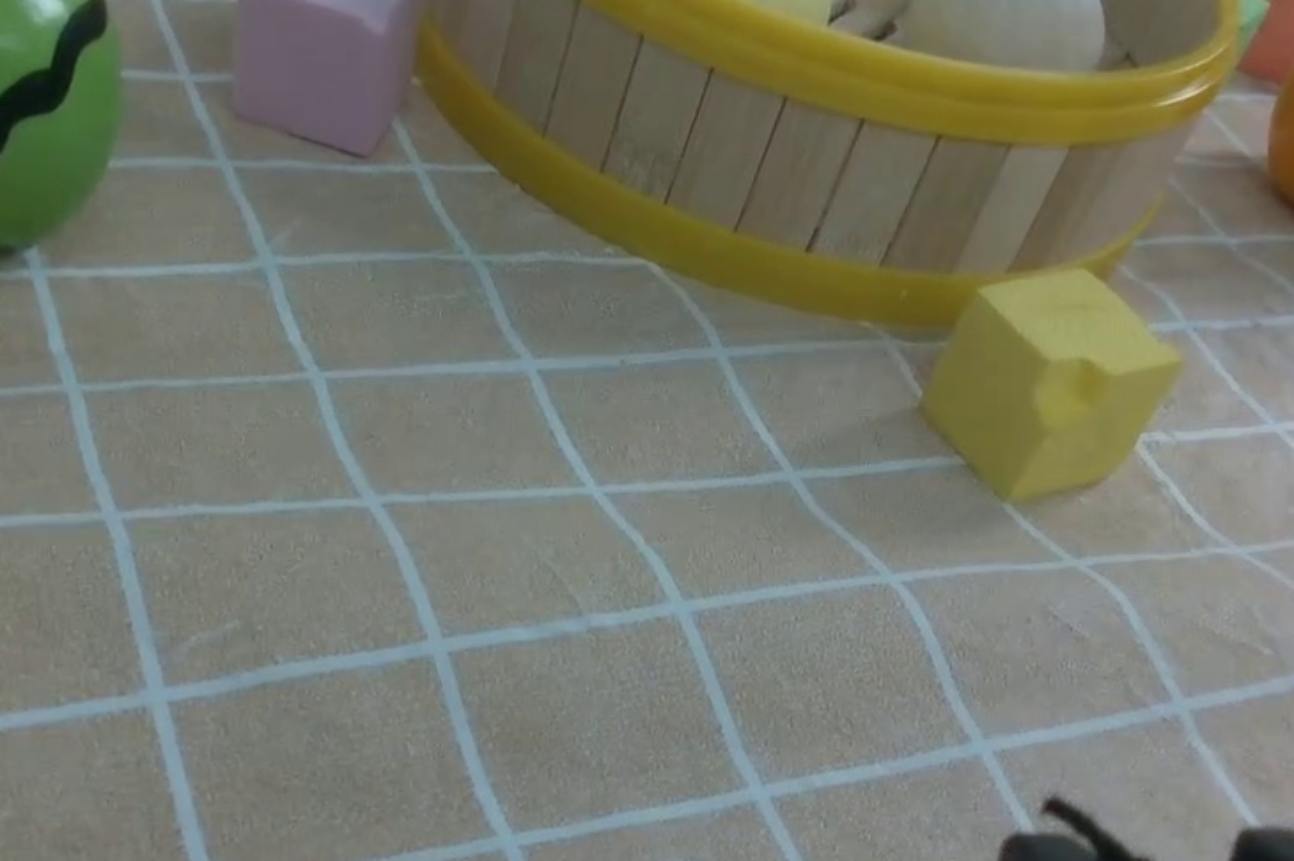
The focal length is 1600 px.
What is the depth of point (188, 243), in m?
0.337
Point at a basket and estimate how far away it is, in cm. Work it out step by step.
Location: (849, 174)
Edges: (440, 109), (1200, 109)
Size in the image = 1200 - 440 = 760 px
Real size ≈ 18.1 cm
Depth = focal length * real size / size in the image = 1600 * 18.1 / 760 = 38.1 cm
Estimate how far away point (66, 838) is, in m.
0.232
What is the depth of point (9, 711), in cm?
24.4
